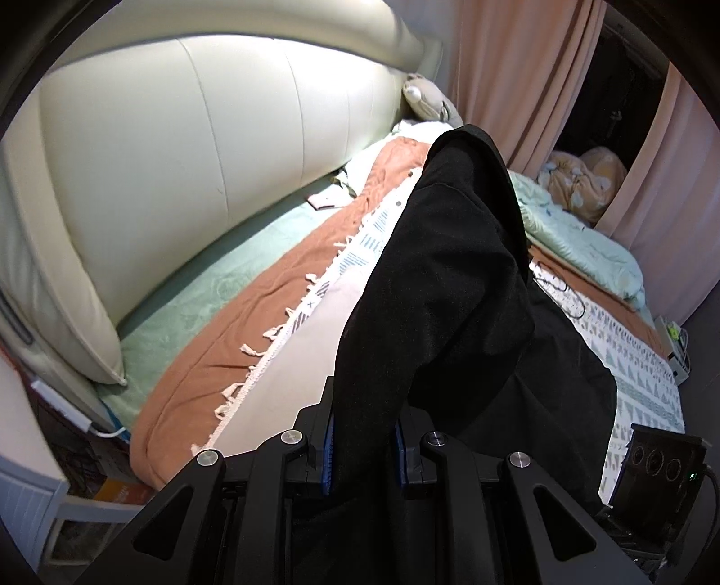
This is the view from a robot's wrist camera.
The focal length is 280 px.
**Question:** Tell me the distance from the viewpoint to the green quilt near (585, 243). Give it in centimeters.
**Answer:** roughly 100.9 cm

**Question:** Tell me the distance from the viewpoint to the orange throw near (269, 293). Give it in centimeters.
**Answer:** roughly 42.9 cm

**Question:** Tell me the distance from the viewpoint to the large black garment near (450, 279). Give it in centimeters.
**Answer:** roughly 11.6 cm

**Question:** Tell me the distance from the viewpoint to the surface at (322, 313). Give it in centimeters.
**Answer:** roughly 38.2 cm

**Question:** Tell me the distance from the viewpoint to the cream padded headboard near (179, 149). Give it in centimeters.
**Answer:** roughly 25.9 cm

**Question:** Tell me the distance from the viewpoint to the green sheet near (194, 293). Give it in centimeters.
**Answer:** roughly 39.8 cm

